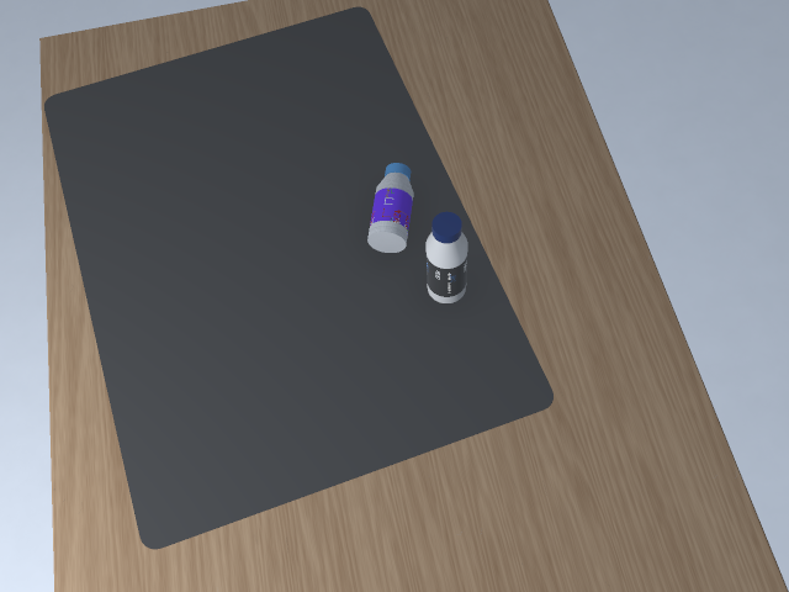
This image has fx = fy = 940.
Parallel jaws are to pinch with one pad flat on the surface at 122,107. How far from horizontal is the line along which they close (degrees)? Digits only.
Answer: 90
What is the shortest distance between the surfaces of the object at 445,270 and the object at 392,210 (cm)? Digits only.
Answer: 4.0
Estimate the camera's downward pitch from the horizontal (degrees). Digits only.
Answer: 61
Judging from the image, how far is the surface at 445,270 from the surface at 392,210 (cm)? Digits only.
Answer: 11.6
